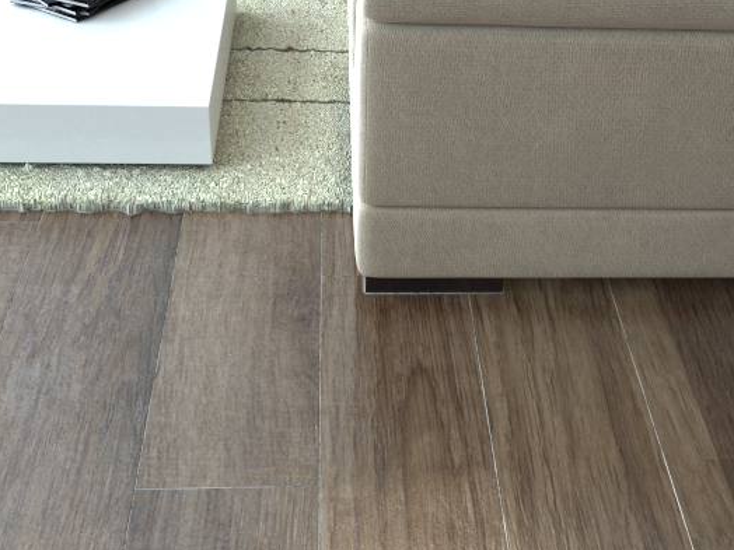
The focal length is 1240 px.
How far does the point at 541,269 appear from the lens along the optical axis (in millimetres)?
2485

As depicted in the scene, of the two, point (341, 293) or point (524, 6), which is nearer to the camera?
point (524, 6)

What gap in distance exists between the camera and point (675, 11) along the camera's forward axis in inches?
85.3

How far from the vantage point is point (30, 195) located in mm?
2779

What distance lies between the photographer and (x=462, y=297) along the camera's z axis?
2529mm

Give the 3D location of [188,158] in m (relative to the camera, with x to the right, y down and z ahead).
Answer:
(-0.40, -0.26, 2.86)

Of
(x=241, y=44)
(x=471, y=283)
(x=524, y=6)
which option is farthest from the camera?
(x=241, y=44)

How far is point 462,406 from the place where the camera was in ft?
7.40

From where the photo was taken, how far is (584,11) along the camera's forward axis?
216 cm

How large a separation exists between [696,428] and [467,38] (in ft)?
2.68

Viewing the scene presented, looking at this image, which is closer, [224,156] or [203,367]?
[203,367]

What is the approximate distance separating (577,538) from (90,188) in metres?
1.39

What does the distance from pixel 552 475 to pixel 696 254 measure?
0.63 m

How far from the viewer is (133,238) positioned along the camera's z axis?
268 cm

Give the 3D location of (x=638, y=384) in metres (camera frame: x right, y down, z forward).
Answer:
(0.51, 0.21, 2.31)

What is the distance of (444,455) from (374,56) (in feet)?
2.34

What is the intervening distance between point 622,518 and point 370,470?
43cm

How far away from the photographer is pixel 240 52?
3369 millimetres

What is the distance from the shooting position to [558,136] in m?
2.31

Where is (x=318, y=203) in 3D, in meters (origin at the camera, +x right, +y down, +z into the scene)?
(-0.11, -0.16, 2.78)

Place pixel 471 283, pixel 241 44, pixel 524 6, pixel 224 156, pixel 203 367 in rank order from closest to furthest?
pixel 524 6 → pixel 203 367 → pixel 471 283 → pixel 224 156 → pixel 241 44

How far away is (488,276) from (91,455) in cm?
84

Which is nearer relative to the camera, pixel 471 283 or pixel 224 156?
pixel 471 283
